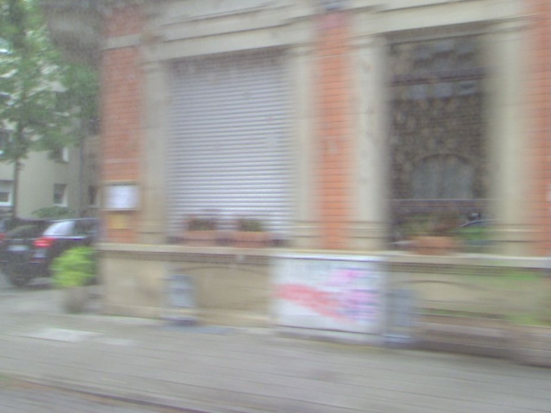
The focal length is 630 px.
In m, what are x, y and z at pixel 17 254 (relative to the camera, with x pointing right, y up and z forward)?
(-5.45, -0.99, 12.88)

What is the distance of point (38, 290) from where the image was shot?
12956mm

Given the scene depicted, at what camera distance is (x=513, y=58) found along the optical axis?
674cm

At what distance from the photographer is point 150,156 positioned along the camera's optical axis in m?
8.36

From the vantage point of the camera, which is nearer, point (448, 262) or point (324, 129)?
point (448, 262)

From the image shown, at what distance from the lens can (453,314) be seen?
670 cm

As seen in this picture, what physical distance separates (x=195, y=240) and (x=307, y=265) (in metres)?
1.67

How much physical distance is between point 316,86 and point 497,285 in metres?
2.94

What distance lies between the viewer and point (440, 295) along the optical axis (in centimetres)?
701

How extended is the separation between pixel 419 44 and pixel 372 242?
7.82ft

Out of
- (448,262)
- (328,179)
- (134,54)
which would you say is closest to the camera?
(448,262)

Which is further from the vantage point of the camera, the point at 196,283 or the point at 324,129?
the point at 196,283

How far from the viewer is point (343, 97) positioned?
743 centimetres

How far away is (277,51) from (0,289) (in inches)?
337

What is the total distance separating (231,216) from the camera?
8233mm

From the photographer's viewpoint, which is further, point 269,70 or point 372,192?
point 269,70

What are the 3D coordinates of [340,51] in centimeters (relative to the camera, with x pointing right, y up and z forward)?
(74, 174, 745)

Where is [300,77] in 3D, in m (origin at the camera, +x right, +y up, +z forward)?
(0.29, 1.48, 7.59)

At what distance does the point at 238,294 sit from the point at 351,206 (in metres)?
1.80

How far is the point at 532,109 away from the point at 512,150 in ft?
1.47

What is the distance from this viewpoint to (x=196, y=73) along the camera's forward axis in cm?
841

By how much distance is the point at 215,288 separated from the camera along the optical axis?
26.3ft

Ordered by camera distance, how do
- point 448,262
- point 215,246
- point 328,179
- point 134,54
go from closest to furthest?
point 448,262, point 328,179, point 215,246, point 134,54
